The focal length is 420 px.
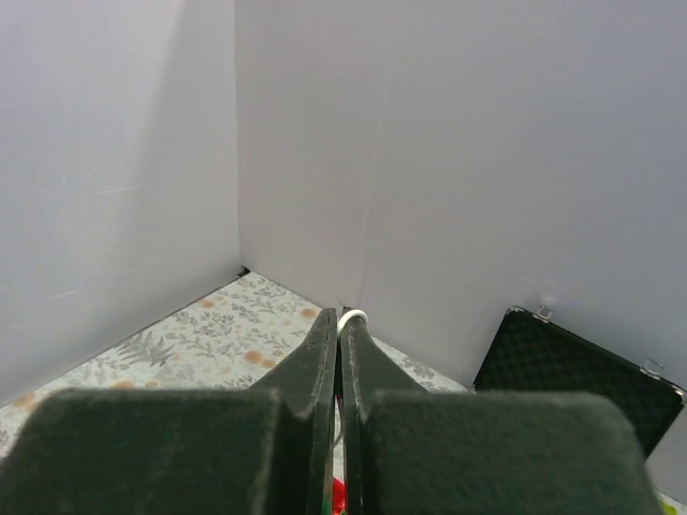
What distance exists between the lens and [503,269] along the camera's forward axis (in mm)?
808

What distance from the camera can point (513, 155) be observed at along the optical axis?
72.3 cm

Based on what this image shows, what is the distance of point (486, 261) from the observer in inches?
32.33

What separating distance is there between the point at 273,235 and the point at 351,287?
26.0 cm

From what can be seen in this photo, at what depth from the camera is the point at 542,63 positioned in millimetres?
651

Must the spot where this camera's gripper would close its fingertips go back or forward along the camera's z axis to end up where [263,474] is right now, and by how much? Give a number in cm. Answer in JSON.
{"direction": "back", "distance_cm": 11.6}

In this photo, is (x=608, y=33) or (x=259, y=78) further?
(x=259, y=78)

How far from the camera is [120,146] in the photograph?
80.9 centimetres

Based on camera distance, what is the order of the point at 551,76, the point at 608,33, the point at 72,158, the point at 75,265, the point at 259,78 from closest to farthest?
1. the point at 608,33
2. the point at 551,76
3. the point at 72,158
4. the point at 75,265
5. the point at 259,78

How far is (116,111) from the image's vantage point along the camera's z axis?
2.543 feet

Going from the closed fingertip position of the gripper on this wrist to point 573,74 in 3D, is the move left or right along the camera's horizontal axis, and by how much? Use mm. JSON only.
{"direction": "right", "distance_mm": 351}

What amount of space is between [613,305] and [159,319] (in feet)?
3.253

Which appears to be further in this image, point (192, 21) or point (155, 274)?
point (155, 274)

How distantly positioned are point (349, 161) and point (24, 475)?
909 mm

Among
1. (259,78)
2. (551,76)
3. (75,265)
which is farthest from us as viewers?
(259,78)

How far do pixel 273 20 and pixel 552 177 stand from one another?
2.108ft

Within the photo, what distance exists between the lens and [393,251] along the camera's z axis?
0.934 m

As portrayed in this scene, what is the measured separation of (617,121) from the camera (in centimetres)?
62.5

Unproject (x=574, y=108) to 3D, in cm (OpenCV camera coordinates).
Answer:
(35.9, -23.9, 65.0)

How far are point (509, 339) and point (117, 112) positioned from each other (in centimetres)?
85.7

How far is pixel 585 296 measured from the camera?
2.435 feet

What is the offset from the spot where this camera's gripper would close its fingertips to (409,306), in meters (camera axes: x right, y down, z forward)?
(0.151, 0.081, 0.814)

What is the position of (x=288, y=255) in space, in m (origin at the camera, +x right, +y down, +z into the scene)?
(-0.148, -0.017, 1.121)

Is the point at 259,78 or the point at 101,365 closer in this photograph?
the point at 101,365

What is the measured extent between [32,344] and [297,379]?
3.143ft

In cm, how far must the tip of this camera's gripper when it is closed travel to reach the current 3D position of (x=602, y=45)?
67.7

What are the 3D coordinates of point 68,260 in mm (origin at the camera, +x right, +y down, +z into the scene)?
(-535, -4, 810)
